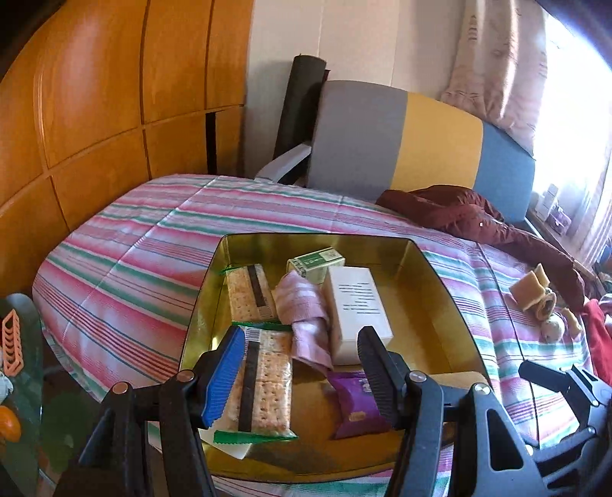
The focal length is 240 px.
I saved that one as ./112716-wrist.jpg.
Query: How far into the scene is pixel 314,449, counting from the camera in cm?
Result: 15.8 centimeters.
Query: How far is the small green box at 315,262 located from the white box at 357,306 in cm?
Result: 9.3 centimeters.
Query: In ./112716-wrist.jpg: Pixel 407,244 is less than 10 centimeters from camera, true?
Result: No.
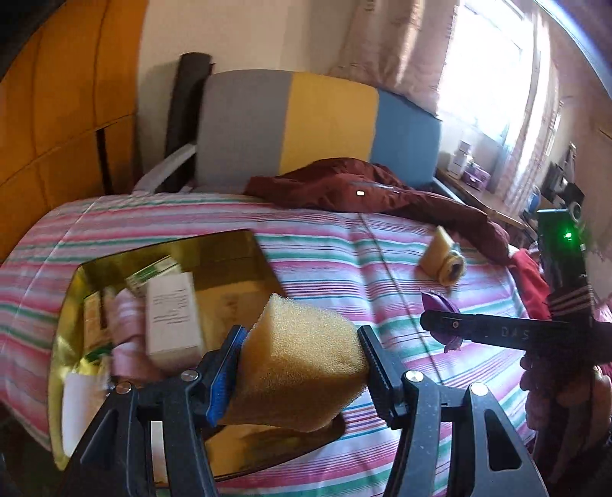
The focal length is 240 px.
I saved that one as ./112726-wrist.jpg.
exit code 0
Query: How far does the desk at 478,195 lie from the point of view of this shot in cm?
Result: 96.6 centimeters.
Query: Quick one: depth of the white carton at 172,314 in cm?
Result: 19.6 centimeters.
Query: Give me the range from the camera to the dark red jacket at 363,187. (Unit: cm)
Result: 46.6 centimeters.
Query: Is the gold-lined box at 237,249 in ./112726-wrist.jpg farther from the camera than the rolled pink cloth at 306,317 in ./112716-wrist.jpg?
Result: Yes.
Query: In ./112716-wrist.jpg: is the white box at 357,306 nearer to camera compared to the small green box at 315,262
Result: Yes.
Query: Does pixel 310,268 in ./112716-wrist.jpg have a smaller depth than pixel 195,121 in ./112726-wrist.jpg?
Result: Yes.
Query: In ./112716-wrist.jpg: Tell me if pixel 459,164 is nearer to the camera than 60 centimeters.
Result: No.
